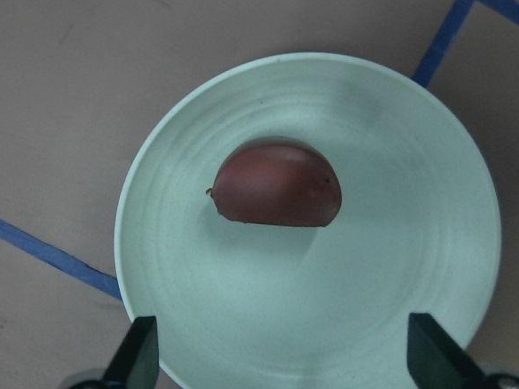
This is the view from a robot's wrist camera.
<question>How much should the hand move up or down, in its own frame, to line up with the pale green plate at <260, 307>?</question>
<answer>Down by 2.6 centimetres</answer>
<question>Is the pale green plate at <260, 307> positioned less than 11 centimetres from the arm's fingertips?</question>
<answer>Yes</answer>
